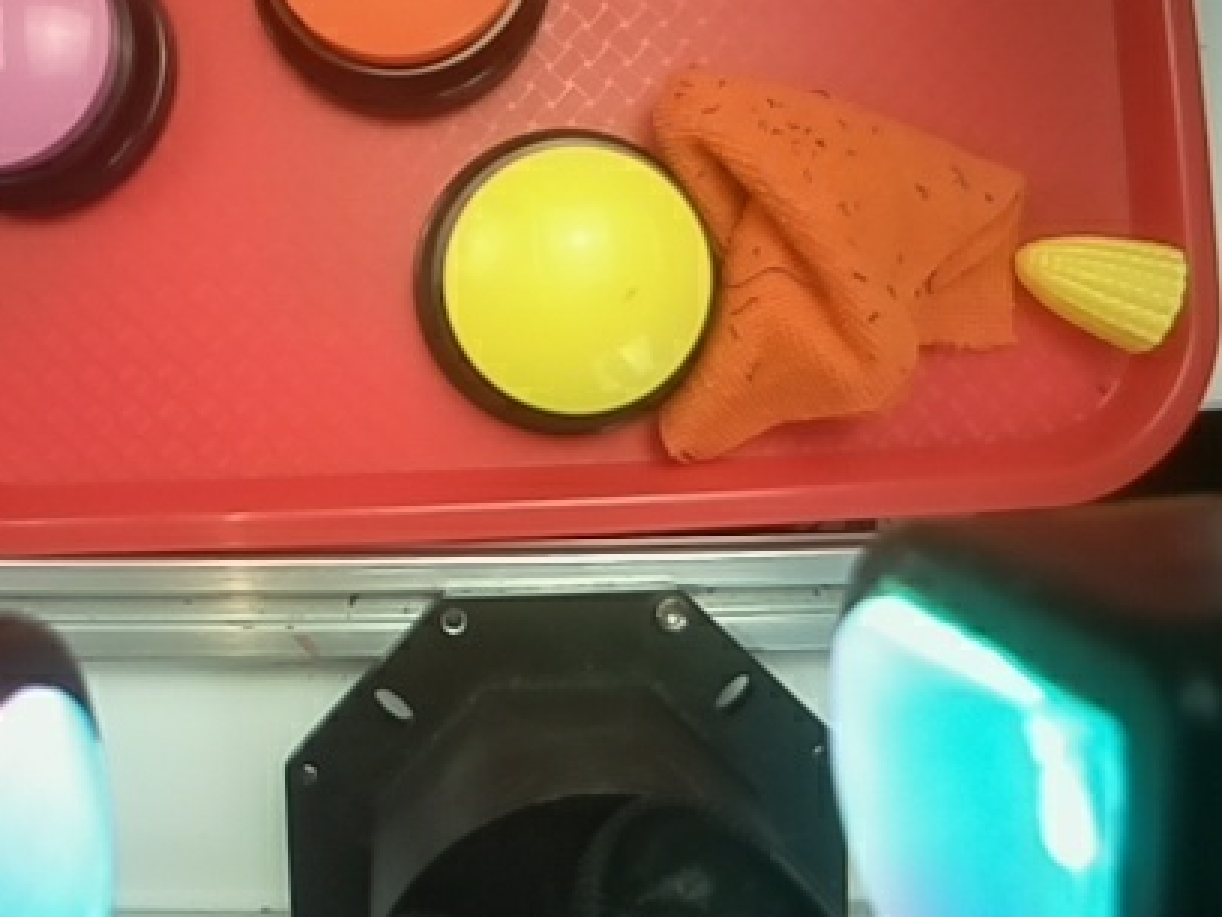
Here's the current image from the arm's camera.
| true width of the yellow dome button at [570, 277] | 7.8 centimetres |
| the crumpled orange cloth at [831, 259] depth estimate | 24.9 centimetres |
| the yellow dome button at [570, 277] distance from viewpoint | 25.6 centimetres |
